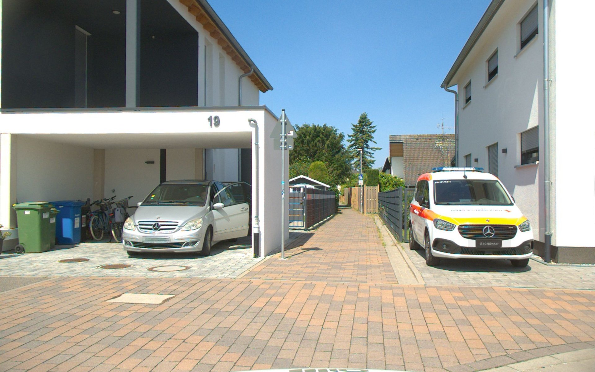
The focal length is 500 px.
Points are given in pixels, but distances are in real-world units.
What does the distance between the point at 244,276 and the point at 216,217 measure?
10.8 ft

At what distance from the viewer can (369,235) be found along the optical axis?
16792 mm

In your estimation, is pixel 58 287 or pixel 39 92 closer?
pixel 58 287

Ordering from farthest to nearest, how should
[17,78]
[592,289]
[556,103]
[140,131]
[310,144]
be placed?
[310,144], [17,78], [140,131], [556,103], [592,289]

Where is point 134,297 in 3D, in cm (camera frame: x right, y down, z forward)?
(-223, 144, 663)

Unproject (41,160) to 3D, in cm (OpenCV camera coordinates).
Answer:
(-661, -55, 1270)

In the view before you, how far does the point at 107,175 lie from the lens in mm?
15417

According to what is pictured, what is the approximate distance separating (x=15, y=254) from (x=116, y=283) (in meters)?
4.88

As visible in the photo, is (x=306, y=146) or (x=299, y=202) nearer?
(x=299, y=202)

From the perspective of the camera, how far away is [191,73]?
15.2 metres

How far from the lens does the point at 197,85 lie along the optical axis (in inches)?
593

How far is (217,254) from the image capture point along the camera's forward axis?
35.0ft

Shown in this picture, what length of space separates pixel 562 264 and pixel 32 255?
10780 millimetres

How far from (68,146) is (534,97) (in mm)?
12020

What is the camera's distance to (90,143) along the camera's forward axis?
1305cm

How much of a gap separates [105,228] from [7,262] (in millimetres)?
4027

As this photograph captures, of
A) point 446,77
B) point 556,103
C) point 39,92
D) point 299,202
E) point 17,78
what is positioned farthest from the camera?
point 446,77

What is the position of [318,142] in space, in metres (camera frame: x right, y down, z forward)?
(1.48, -3.58, 46.03)

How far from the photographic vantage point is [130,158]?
1536 centimetres

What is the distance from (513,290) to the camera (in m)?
7.09

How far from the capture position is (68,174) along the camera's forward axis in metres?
13.9

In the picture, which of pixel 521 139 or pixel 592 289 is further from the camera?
pixel 521 139

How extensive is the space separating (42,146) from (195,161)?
4125mm
